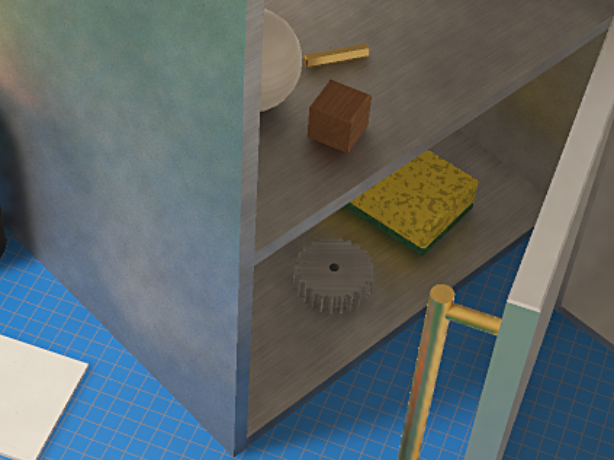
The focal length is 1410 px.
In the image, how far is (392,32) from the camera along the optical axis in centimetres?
78.3

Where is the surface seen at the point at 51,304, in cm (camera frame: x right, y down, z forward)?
(-15.8, 4.6, 86.9)

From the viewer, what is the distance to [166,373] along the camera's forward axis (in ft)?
2.688

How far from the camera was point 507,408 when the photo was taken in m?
0.618

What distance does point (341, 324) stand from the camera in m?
0.859

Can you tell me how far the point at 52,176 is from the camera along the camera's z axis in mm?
797

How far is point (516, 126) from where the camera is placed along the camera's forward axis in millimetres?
925

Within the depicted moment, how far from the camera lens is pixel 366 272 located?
86.7 centimetres

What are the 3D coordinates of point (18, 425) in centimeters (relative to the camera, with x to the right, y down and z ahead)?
(-16.7, 11.3, 80.7)

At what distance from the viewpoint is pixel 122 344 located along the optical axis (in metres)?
0.851

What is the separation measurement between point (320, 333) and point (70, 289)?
15.8 cm

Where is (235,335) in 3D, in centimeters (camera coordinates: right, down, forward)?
(-3.6, 5.4, 71.6)

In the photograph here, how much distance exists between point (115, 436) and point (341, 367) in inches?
5.49

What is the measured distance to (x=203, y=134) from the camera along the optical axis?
630 millimetres
